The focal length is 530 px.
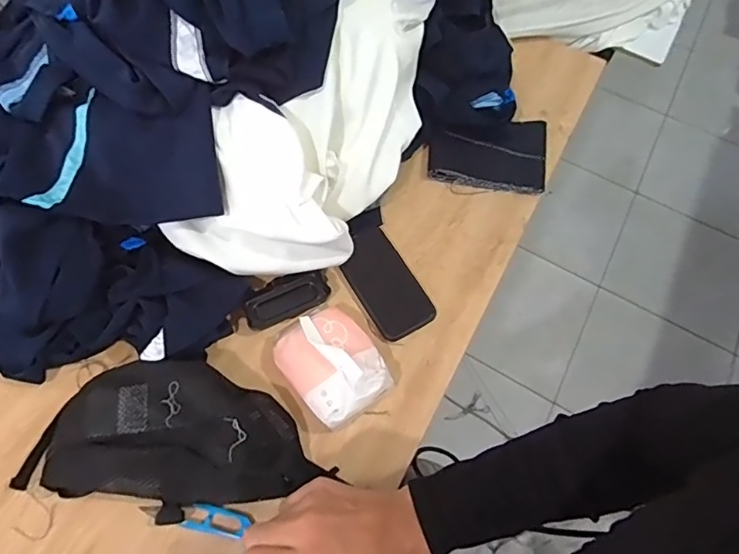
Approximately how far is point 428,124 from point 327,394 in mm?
428

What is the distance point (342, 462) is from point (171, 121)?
1.395 feet

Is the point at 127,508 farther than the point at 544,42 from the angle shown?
No

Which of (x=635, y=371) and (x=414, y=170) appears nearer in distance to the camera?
(x=414, y=170)

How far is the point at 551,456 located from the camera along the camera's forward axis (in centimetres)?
46.7

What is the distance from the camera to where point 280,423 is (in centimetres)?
58.2

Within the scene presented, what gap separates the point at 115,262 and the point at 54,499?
261mm

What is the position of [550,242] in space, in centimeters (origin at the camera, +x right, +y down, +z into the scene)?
(55.9, -10.9, 166.7)

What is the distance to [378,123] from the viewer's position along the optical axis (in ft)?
2.24

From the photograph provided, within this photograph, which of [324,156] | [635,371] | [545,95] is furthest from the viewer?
[635,371]

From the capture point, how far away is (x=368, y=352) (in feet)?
2.02

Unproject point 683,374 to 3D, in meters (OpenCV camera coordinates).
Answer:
(0.886, 0.274, 1.565)

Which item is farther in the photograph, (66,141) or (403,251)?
(403,251)

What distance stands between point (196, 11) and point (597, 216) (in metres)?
1.47

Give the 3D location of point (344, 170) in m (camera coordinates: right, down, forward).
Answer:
(-0.033, -0.139, 0.677)

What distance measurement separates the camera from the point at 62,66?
572 mm

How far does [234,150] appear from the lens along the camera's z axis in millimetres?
582

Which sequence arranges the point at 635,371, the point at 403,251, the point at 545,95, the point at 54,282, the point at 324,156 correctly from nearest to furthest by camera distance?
the point at 54,282
the point at 324,156
the point at 403,251
the point at 545,95
the point at 635,371

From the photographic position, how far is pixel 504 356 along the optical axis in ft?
5.06

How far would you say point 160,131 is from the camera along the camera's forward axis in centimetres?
56.3

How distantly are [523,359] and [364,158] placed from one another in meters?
1.05

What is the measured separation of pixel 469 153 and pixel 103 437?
23.79 inches

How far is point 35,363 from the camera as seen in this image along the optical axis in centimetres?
59.2
